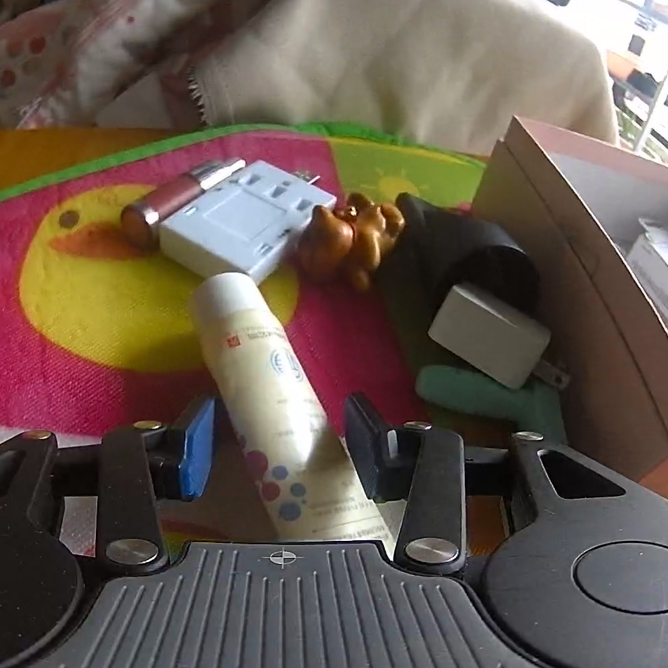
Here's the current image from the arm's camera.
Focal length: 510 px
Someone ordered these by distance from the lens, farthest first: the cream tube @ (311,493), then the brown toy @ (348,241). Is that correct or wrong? wrong
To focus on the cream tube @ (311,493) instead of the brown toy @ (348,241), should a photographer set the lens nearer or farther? nearer
